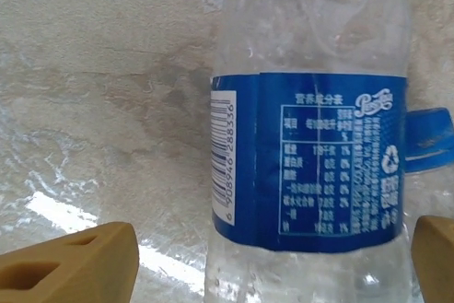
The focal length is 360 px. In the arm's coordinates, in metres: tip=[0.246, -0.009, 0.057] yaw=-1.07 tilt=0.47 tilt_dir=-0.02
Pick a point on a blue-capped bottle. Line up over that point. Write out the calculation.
Blue-capped bottle: pixel (314, 168)
Where the gripper would land: (243, 188)
Gap right in the image ≈ 0.007 m
Gap up in the image ≈ 0.020 m
Image right, in the arm's axes = (cos(yaw), sin(yaw)) = (cos(-1.07), sin(-1.07)) = (0.480, -0.877)
Image up, in the arm's axes = (-sin(yaw), cos(yaw)) = (0.877, 0.480)
Move = gap right × image right + gap up × image up = 0.007 × (0.480, -0.877) + 0.020 × (0.877, 0.480) = (0.021, 0.003) m
Target = tip + move = (0.246, -0.009) + (0.021, 0.003) = (0.267, -0.006) m
Distance to move = √(0.021² + 0.003²) = 0.021 m
Lined up before moving (within 0.02 m)? 0.021 ≥ 0.02, so no
